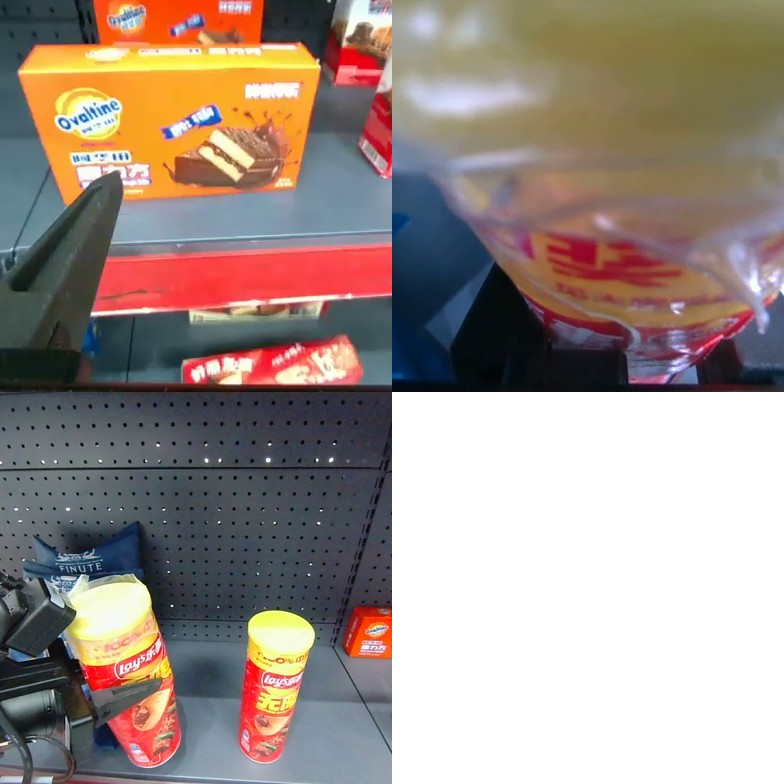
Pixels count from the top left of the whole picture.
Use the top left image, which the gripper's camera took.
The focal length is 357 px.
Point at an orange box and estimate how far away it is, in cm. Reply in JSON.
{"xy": [174, 118], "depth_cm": 24.2}
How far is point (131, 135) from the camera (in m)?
0.246
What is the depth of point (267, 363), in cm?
49.3
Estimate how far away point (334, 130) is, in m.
0.375
